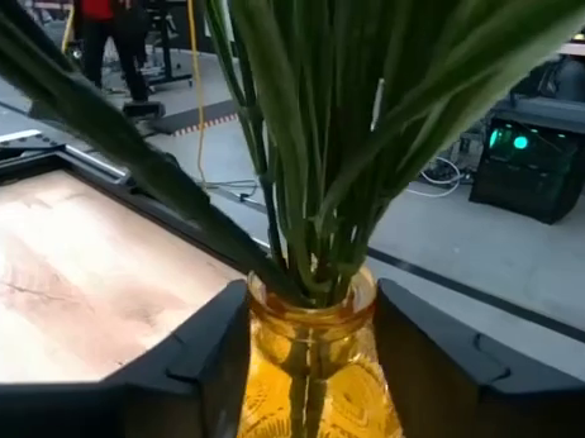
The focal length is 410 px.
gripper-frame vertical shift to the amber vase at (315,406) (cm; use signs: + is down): 1.8
